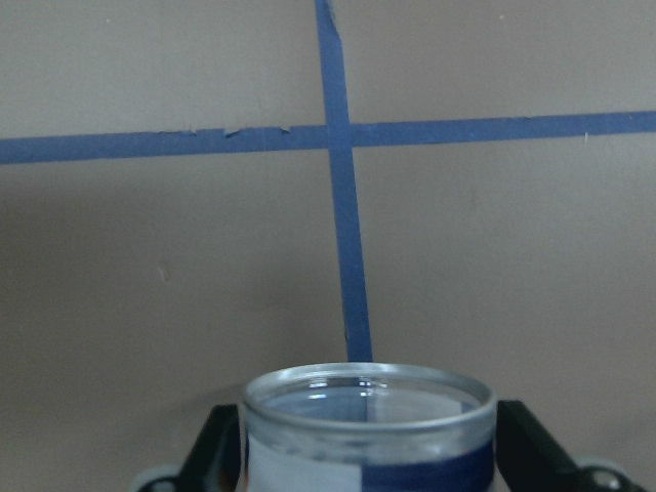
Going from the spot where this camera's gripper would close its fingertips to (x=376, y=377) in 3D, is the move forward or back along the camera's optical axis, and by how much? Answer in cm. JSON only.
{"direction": "forward", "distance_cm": 1.9}

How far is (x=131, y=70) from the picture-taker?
7.40 inches

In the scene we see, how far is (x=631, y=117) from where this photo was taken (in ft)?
0.70

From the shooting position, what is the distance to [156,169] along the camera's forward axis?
0.608 feet

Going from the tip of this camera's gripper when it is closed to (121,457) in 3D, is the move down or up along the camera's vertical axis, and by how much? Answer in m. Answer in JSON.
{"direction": "down", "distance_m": 0.019}

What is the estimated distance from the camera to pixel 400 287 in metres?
0.19

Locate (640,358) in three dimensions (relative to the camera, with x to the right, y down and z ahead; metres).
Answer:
(0.133, 0.048, 0.203)

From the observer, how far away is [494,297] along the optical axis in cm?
19.8

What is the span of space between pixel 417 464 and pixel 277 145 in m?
0.13

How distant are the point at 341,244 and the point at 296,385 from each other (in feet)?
0.19

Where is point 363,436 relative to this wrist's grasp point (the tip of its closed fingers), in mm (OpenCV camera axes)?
(-4, -11, -42)

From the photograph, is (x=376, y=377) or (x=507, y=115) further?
(x=507, y=115)

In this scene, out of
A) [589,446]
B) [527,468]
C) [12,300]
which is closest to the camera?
[527,468]

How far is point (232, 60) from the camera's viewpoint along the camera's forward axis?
0.19 metres

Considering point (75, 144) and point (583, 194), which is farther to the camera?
point (583, 194)

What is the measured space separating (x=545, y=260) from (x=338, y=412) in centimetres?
11.0

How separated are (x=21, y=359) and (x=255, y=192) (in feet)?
0.34

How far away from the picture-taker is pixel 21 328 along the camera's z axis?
0.568ft

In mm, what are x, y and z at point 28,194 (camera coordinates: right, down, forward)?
(-113, -20, 178)

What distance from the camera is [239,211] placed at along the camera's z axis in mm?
188

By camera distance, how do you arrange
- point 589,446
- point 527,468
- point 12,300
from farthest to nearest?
point 589,446, point 12,300, point 527,468

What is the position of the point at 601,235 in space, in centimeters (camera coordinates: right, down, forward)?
(11.9, -0.5, 20.7)

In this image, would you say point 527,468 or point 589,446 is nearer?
point 527,468

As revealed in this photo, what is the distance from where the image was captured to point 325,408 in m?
0.16

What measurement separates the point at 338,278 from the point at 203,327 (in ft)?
0.18

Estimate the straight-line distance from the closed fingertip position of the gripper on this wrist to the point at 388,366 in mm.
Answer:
29
